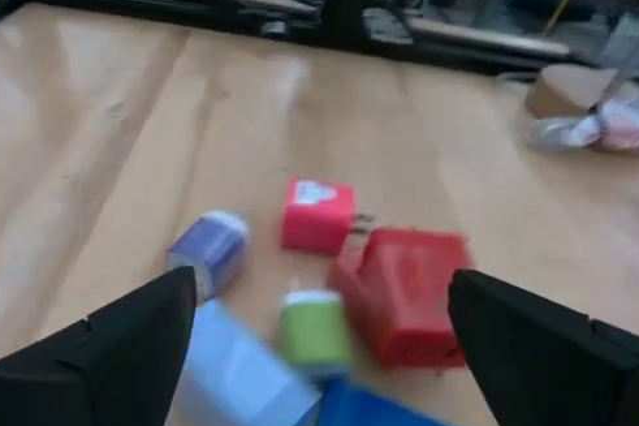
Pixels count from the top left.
Q: To drag a selection box from the center of the light-blue charger to the center of the purple-ended plug in top-origin pixel coordinates, would the y displacement be positive or negative?
A: Negative.
Q: Which side border of the image, right or left, has more space between it and the purple-ended plug?
A: Right.
Q: Is the purple-ended plug lost if only the left half of the frame is kept?
A: No.
Q: With y measured upward from the image's bottom edge, is the y of the light-blue charger less than the y of the purple-ended plug?
A: Yes.
